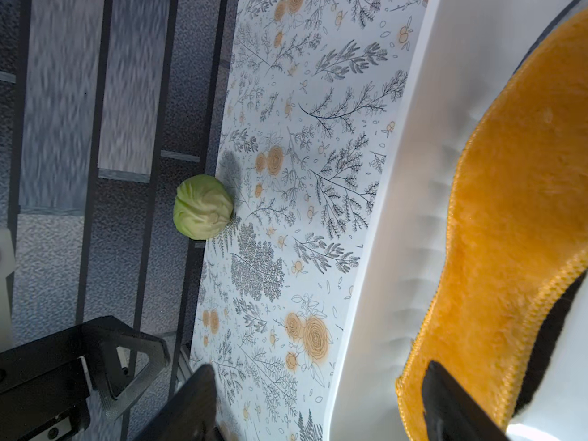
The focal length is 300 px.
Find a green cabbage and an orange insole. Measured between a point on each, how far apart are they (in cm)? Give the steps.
Green cabbage: pixel (203, 200), depth ≈ 45.4 cm
Orange insole: pixel (567, 146), depth ≈ 14.3 cm
Difference across the image ≈ 29.0 cm
Depth difference = 45.4 - 14.3 = 31.1 cm
Distance = √(difference across the image² + depth difference²) = √(29.0² + 31.1²) = 42.5 cm
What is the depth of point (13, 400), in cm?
17.8
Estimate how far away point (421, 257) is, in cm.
21.5
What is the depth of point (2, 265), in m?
0.185
